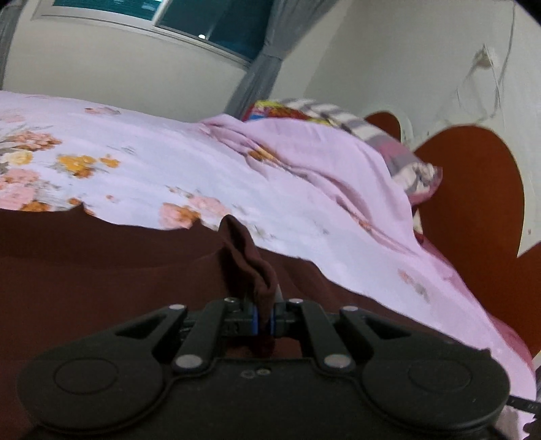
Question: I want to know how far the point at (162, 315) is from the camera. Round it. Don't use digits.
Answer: nine centimetres

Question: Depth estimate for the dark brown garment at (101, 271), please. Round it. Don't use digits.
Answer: seventeen centimetres

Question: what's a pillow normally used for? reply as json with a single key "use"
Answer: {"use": "resting your head on"}

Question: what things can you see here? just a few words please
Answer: brown cloth, floral sheet, pillow, window, curtains, headboard

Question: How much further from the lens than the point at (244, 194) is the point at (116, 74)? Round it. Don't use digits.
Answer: sixty-five centimetres

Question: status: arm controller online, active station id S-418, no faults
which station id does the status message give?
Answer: the station id is S-418.

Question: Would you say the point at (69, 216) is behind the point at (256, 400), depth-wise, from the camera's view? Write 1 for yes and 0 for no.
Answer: 1

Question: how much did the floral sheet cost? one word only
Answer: unknown

